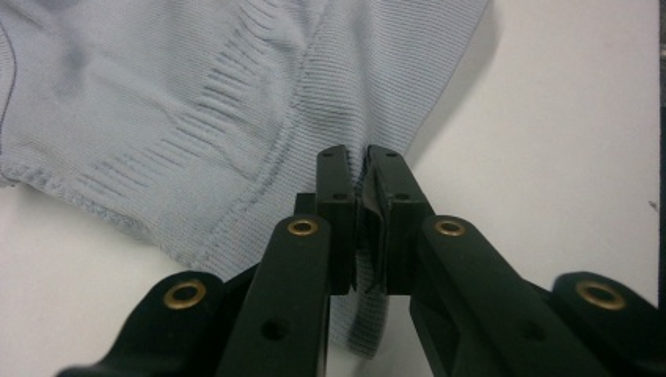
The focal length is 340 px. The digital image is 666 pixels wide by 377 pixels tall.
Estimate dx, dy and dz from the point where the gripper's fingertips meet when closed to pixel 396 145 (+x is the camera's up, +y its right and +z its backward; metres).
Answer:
(0.016, 0.011, 0.000)

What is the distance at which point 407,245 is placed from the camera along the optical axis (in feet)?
0.26

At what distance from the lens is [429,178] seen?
0.405 ft

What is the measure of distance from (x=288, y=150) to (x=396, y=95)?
0.04 meters

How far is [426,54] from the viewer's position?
0.13m

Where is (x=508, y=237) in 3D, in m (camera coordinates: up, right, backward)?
(-0.016, 0.058, -0.112)

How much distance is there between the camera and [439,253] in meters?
0.07

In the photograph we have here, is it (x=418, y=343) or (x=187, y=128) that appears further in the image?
(x=187, y=128)

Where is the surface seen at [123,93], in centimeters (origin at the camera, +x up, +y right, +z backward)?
(3.6, -8.0, -12.9)

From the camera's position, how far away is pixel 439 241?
6.9cm

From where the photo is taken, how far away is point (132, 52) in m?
0.14

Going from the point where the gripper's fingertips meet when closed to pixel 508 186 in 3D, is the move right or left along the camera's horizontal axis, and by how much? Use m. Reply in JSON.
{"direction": "right", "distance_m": 0.052}

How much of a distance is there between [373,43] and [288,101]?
0.130 feet

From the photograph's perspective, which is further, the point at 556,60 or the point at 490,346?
the point at 556,60

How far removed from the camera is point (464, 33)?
13.1 cm

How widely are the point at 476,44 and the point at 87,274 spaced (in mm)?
179

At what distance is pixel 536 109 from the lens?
135 mm

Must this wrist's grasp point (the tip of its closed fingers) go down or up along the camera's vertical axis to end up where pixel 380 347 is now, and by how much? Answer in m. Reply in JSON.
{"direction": "down", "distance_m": 0.041}

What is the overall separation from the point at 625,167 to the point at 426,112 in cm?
7.5

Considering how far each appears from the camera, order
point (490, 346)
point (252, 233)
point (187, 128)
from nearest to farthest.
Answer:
point (490, 346) → point (252, 233) → point (187, 128)

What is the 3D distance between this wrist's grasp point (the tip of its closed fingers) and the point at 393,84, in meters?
0.04

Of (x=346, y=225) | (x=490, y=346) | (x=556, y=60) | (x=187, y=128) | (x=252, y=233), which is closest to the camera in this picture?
(x=490, y=346)

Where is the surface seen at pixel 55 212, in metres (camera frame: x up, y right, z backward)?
(-0.009, -0.101, -0.124)

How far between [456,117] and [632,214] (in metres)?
0.07

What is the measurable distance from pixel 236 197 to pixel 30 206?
0.09m

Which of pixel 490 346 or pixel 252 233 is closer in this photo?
pixel 490 346

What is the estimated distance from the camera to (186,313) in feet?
0.18
